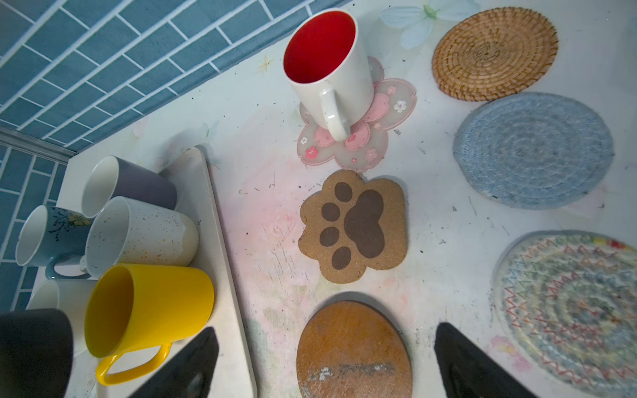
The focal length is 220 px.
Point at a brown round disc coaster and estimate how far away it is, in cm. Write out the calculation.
Location: (352, 360)
Edges: (298, 349), (405, 349)
Apparent span = 405 - 298 = 107 px
Real span ≈ 10.5 cm
Depth = focal length * real span / apparent span = 220 * 10.5 / 107 = 21.6 cm
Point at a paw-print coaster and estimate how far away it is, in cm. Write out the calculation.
Location: (352, 216)
Edges: (306, 227), (405, 227)
Apparent span = 405 - 306 = 99 px
Real span ≈ 11.2 cm
Depth = focal length * real span / apparent span = 220 * 11.2 / 99 = 24.9 cm
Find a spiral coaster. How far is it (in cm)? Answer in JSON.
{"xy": [496, 51], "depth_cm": 23.5}
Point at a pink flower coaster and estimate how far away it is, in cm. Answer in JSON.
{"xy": [357, 154], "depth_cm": 27.2}
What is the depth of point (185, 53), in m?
0.431
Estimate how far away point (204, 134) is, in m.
0.408
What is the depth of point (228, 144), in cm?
37.5
